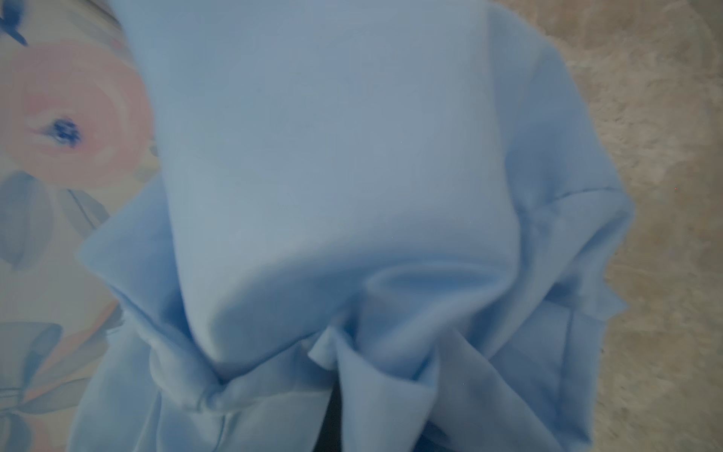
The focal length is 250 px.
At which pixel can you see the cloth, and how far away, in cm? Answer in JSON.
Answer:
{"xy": [332, 176], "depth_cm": 6.3}

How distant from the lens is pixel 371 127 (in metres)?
0.064

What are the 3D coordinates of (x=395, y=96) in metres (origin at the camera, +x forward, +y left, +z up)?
(0.064, -0.010, 0.031)

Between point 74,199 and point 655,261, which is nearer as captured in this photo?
point 655,261

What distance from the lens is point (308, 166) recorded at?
6.3 centimetres

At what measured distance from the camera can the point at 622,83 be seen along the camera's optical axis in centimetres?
12.5

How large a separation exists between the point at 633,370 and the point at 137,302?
0.627 feet

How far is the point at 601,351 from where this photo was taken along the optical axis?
11.2 cm

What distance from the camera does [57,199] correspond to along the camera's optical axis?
0.266 m

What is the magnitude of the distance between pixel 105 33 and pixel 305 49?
0.373 metres

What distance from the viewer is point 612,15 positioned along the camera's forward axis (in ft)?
0.432

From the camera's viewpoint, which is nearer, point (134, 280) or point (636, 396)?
point (134, 280)

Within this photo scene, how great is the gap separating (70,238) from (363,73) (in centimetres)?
38.4

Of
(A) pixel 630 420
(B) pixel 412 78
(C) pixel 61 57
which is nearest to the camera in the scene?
(B) pixel 412 78

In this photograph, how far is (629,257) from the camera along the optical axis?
0.113 metres

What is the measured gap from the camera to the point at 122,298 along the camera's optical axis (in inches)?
3.12

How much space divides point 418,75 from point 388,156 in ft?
0.070

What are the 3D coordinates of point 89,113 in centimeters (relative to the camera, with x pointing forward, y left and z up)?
(27.9, 29.7, 11.9)
